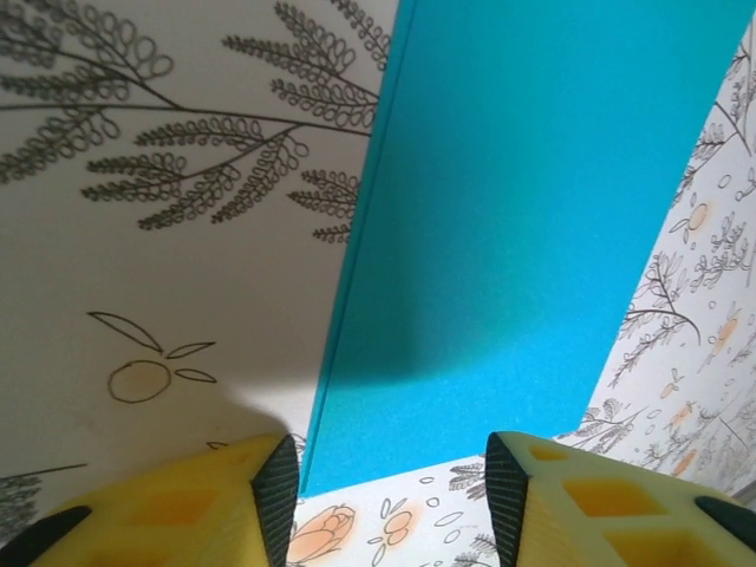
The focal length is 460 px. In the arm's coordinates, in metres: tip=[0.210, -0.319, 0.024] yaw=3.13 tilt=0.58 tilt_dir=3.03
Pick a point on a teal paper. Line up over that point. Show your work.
Teal paper: at (539, 126)
Where the gripper would land: (365, 422)
Gap right in the image ≈ 0.041 m
Gap up in the image ≈ 0.057 m
Image right, in the arm's axes = (cos(yaw), sin(yaw)) = (cos(3.13), sin(3.13)) = (-1.000, 0.012)
Image up, in the arm's axes = (-sin(yaw), cos(yaw)) = (-0.012, -1.000)
Move = gap right × image right + gap up × image up = 0.041 × (-1.000, 0.012) + 0.057 × (-0.012, -1.000) = (-0.042, -0.057) m
Goal = tip + move = (0.210, -0.319) + (-0.042, -0.057) = (0.168, -0.376) m
Length of the move = √((-0.042)² + (-0.057)²) = 0.071 m
Lined up before moving (within 0.02 m)? 0.071 ≥ 0.02, so no
